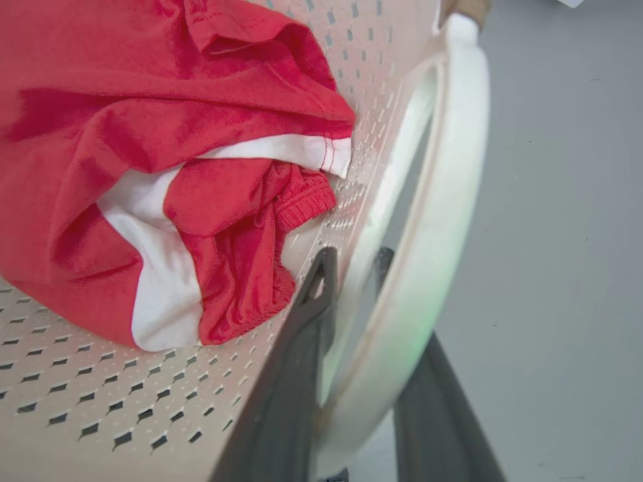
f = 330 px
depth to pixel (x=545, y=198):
0.457 m
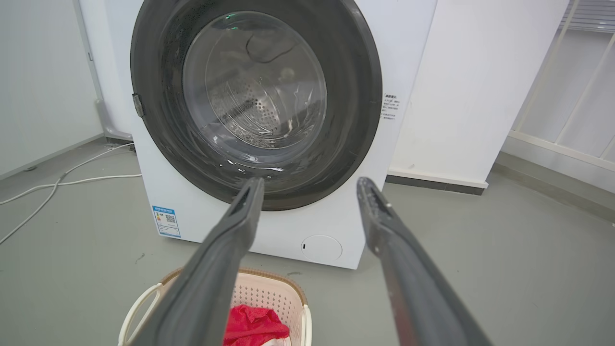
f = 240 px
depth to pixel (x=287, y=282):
0.507 m
